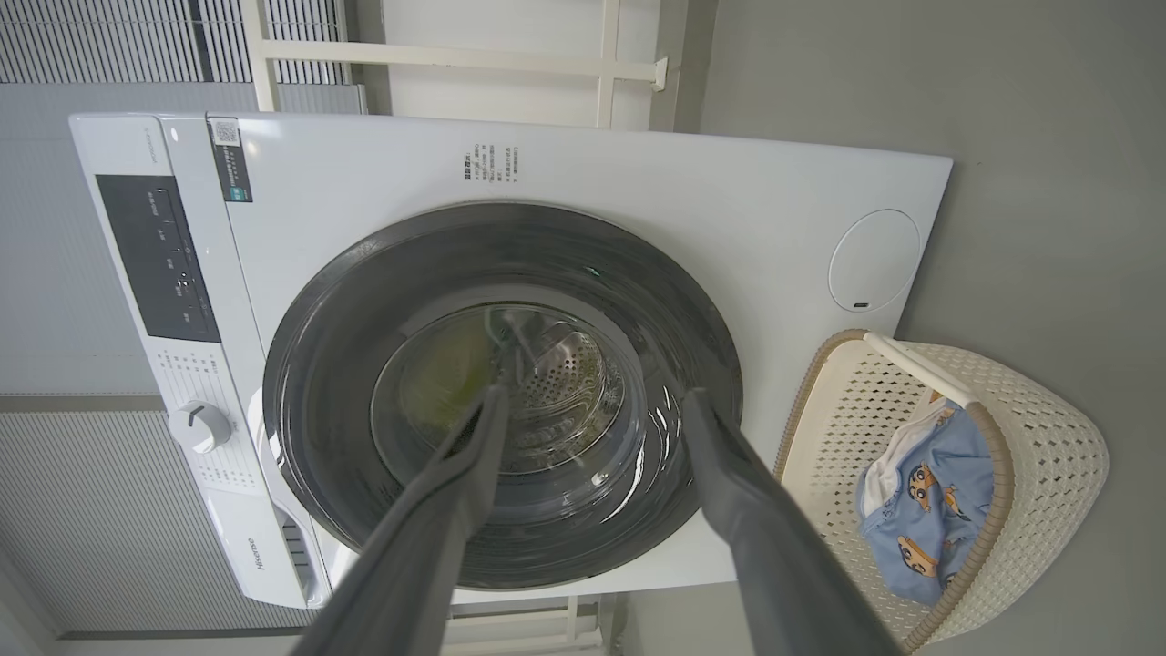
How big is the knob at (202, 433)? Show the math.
True span ≈ 5.0 cm
Endpoints: (186, 404), (212, 449)
Span in pixels = √((212 − 186)² + (449 − 404)²) = 52 px
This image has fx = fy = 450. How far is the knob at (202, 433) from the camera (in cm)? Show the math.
Distance = focal length × true span ÷ span in pixels = 450 × 5.0 ÷ 52 = 43.3 cm
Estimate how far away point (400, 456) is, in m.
0.479
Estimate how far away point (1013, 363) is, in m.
0.382
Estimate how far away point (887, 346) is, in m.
0.358
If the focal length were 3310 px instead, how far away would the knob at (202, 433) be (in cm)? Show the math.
Distance = focal length × true span ÷ span in pixels = 3310 × 5.0 ÷ 52 = 318.3 cm
